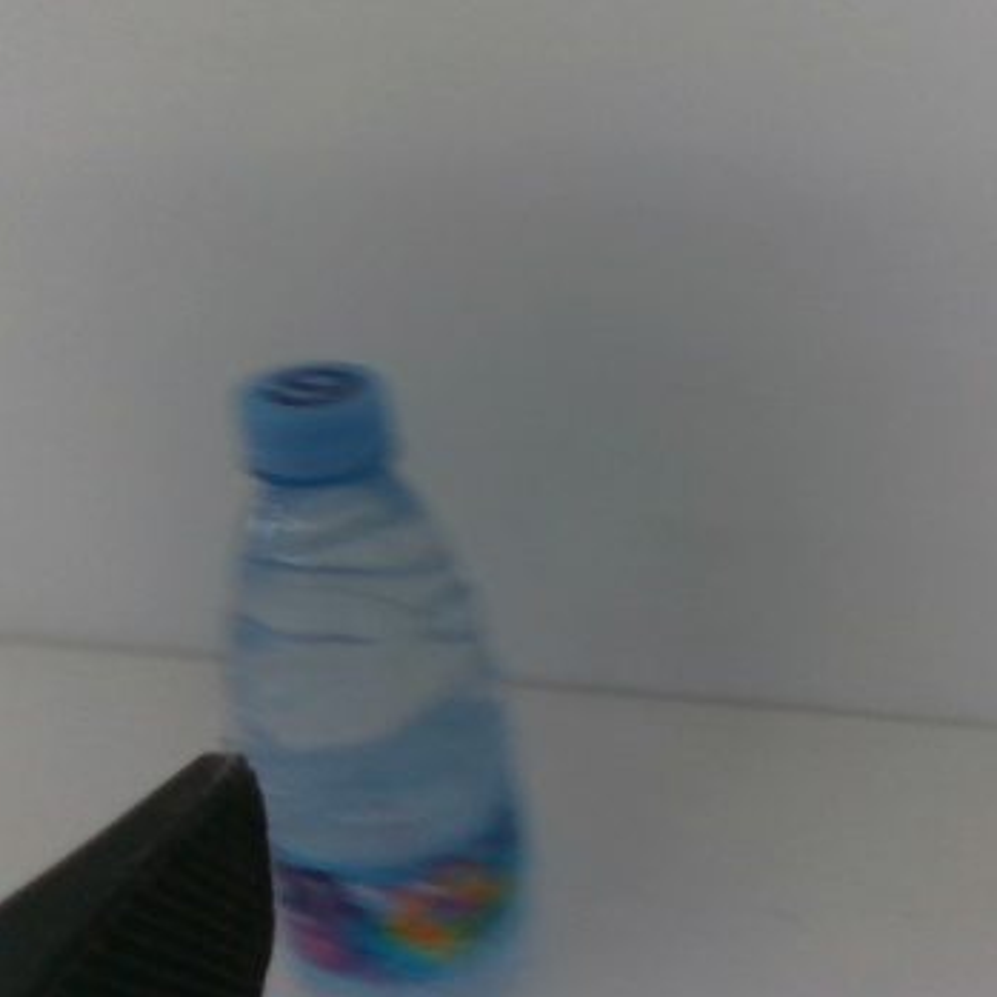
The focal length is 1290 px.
Operator: If the gripper moves 9.1 centimetres in the direction it points, is it still short of the blue-capped bottle, or not? Write 1 for yes and 0 for no.
Robot: 1
Operator: How far apart sideways are the gripper tips and the blue-capped bottle, and in what direction? No need to be exact. Tell me briefly.
Robot: I'd say 6 centimetres left.
